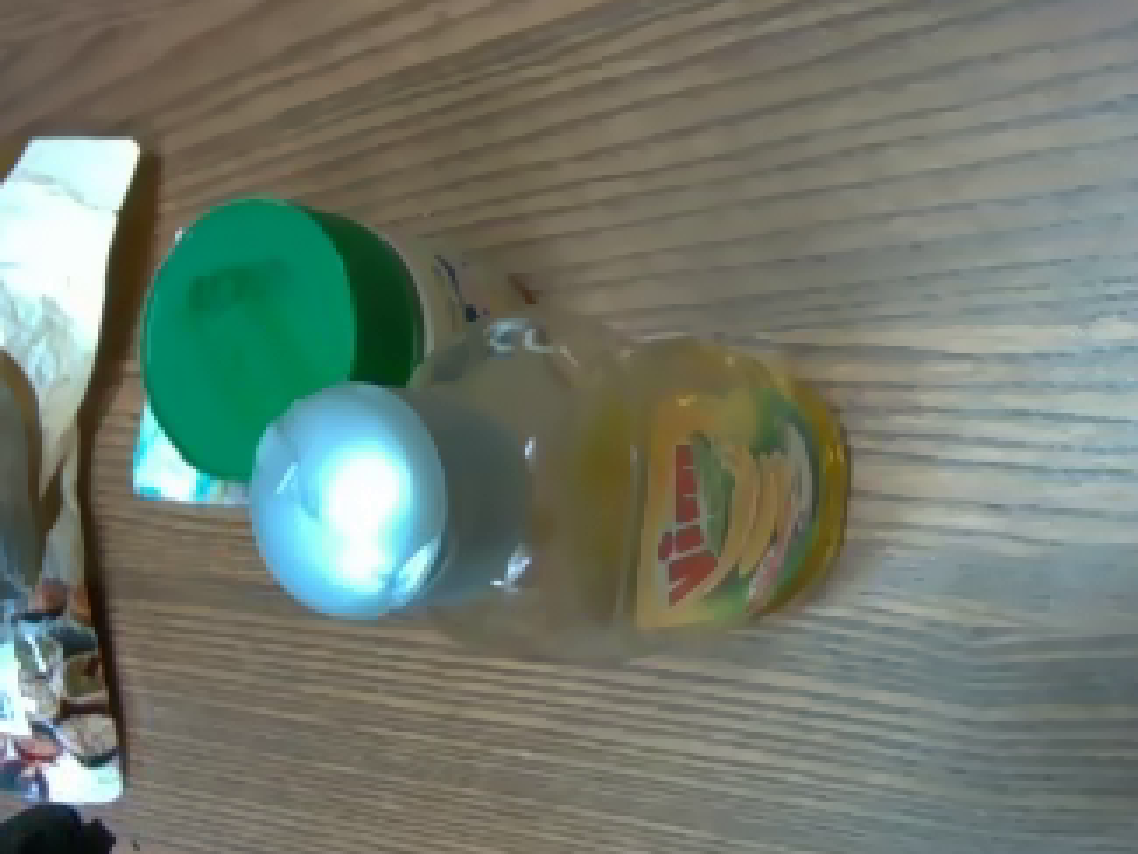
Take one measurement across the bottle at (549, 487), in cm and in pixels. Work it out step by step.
True size ≈ 5.4 cm
Opposite edges: (520, 649), (580, 319)
Size in the image = √((580 − 520)² + (649 − 319)²) = 335 px
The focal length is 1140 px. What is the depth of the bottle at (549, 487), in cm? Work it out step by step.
Distance from the camera = focal length × true size ÷ size in the image = 1140 × 5.4 ÷ 335 = 18.4 cm
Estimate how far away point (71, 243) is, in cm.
36.4
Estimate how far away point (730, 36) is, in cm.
30.2
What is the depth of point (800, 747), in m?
0.287
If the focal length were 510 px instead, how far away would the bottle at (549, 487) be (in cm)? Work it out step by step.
Distance from the camera = focal length × true size ÷ size in the image = 510 × 5.4 ÷ 335 = 8.2 cm
